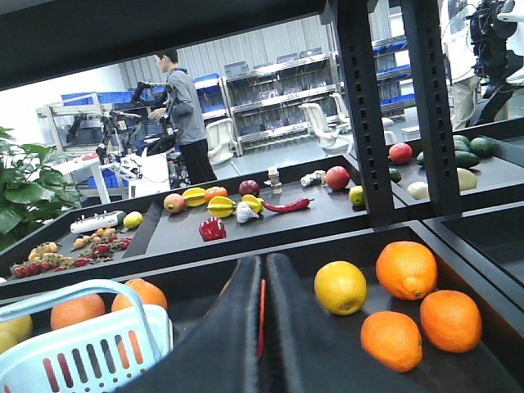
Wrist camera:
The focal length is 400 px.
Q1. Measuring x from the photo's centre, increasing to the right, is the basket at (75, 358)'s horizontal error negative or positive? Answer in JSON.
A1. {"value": "negative"}

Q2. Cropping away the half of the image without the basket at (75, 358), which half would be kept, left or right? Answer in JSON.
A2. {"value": "left"}

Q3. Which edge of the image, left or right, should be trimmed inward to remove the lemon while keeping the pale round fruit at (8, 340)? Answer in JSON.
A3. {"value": "right"}

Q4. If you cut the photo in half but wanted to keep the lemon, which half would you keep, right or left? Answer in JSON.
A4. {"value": "right"}

